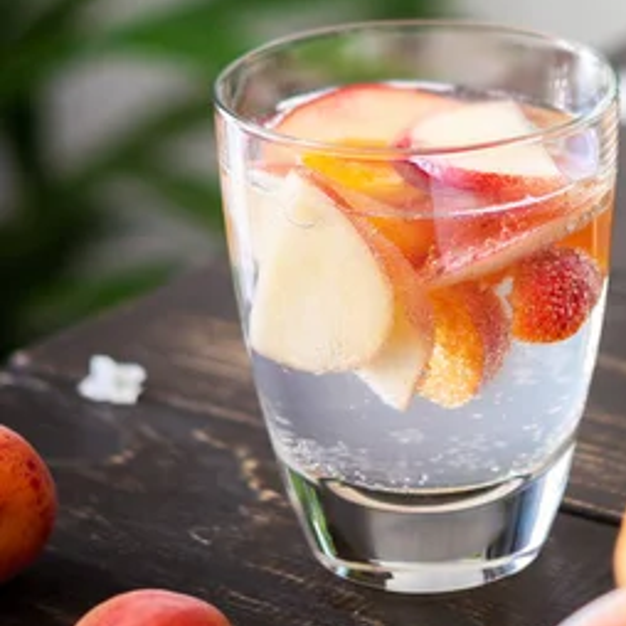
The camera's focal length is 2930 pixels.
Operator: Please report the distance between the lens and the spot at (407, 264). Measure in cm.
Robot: 57.7 cm
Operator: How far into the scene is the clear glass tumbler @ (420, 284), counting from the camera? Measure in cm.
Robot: 57.6 cm
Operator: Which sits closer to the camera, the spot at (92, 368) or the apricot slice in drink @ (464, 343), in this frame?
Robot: the apricot slice in drink @ (464, 343)
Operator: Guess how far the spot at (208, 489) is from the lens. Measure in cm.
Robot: 65.7 cm
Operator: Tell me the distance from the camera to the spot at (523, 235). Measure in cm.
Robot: 58.3 cm
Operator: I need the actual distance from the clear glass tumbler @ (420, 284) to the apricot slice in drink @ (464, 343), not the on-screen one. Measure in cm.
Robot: 1.5 cm
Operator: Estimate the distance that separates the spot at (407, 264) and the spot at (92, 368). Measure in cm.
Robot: 16.7 cm
